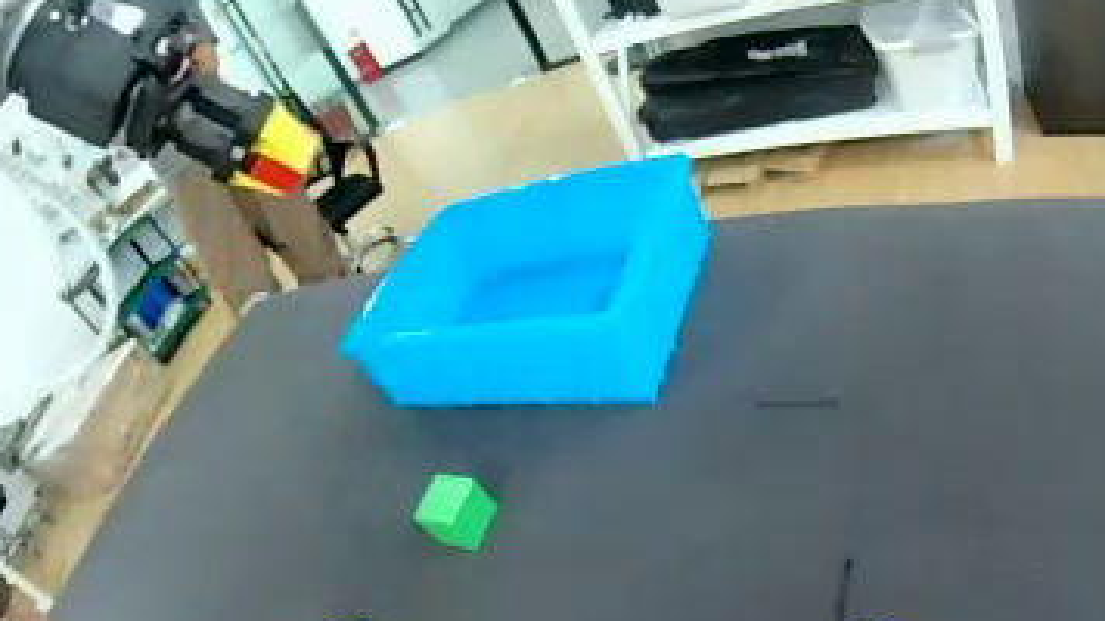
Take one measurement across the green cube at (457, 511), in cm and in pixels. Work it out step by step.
Physical size: about 4.5 cm
Endpoints: (422, 494), (492, 528)
Size in pixels = sqrt((492 - 422)^2 + (528 - 494)^2) = 78 px
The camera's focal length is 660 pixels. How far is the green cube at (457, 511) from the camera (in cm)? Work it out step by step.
Depth = focal length * physical size / size in pixels = 660 * 4.5 / 78 = 38.1 cm
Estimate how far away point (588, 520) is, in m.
0.348
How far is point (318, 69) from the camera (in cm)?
340.2
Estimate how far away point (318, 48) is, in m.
3.349
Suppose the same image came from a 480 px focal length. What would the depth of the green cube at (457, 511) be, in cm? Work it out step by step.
Depth = focal length * physical size / size in pixels = 480 * 4.5 / 78 = 27.7 cm
